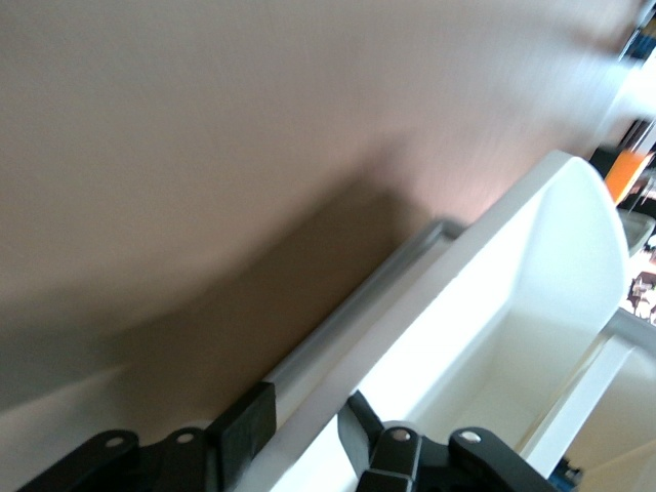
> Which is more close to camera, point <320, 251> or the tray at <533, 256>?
Of the two, point <320, 251> and the tray at <533, 256>, the one nearest the camera is point <320, 251>.
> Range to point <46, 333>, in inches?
The estimated depth of point <46, 333> from the camera is 5.5 in.
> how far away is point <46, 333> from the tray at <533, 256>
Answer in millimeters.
A straight line from the tray at <533, 256> to point <46, 333> would be 273 mm long.
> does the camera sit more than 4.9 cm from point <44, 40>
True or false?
true
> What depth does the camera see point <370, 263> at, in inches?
The distance from the camera to point <370, 263> is 11.2 in.
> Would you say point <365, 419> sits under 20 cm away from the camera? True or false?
true
